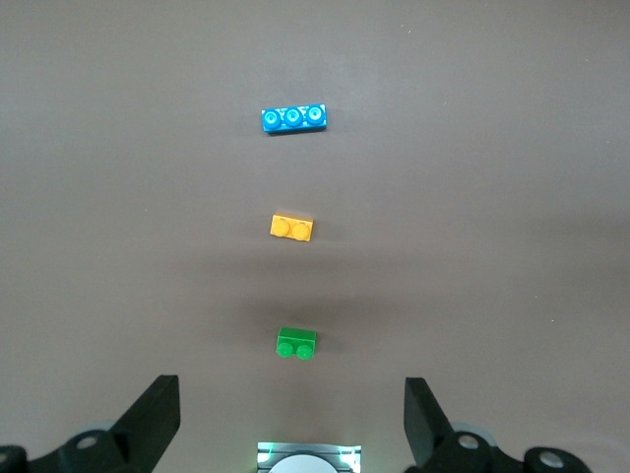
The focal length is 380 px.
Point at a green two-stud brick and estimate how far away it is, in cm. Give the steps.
Location: (297, 343)
Opposite edges: (277, 341), (315, 346)
Size in the image = √((315 - 277)² + (346 - 341)²) = 38 px
Actual size ≈ 6.3 cm
Depth = focal length · actual size / size in the image = 380 · 6.3 / 38 = 63.0 cm
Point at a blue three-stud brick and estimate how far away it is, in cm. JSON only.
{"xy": [293, 117], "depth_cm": 55.2}
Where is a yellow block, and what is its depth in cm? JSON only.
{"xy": [293, 228], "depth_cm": 59.3}
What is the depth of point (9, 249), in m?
0.642
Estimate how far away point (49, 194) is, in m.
0.622
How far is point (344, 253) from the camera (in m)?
0.638
